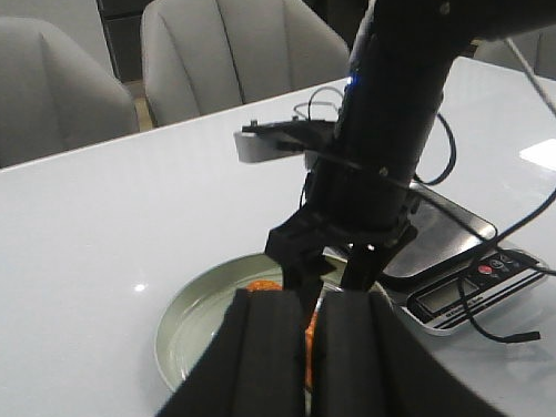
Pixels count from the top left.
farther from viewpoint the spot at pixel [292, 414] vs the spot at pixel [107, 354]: The spot at pixel [107, 354]
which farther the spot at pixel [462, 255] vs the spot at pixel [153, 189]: The spot at pixel [153, 189]
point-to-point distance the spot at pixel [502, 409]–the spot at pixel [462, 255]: 14.9 cm
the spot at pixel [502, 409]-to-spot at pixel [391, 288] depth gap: 8.8 cm
